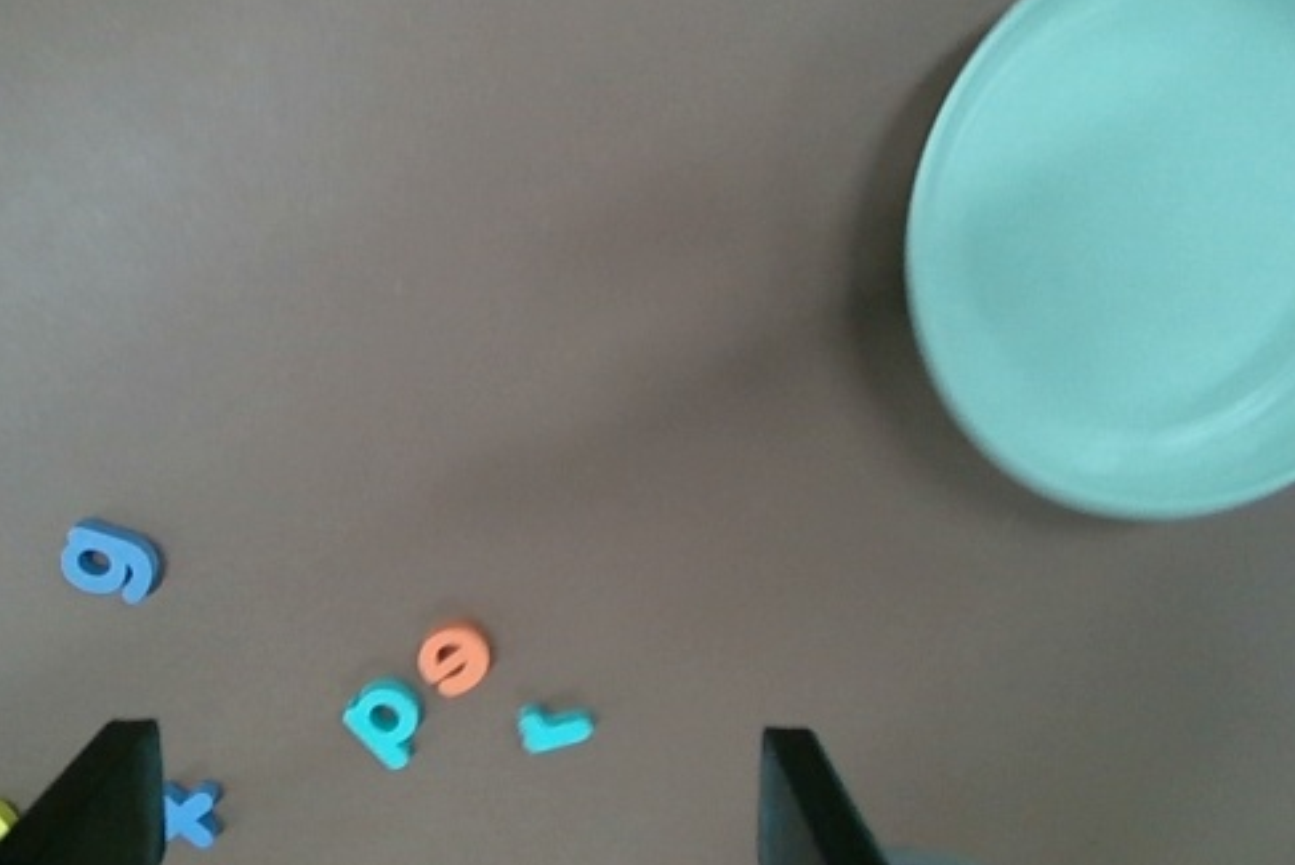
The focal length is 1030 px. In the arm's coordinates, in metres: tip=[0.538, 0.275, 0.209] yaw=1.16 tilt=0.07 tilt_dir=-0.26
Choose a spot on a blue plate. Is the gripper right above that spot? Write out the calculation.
Blue plate: at (1144, 254)
Where the gripper would land: (496, 433)
Error right in the picture ≈ 0.230 m
Error up in the picture ≈ 0.064 m
Picture right, in the arm's axes = (cos(yaw), sin(yaw)) = (cos(1.16), sin(1.16)) = (0.399, 0.917)
Picture up, in the arm's axes = (-sin(yaw), cos(yaw)) = (-0.917, 0.399)
Move = error right * picture right + error up * picture up = 0.230 * (0.399, 0.917) + 0.064 * (-0.917, 0.399) = (0.033, 0.236) m
New position = tip + move = (0.538, 0.275) + (0.033, 0.236) = (0.571, 0.511) m
Distance to move = sqrt(0.033^2 + 0.236^2) = 0.238 m
Lined up (within 0.02 m)? 0.238 >= 0.02, so no
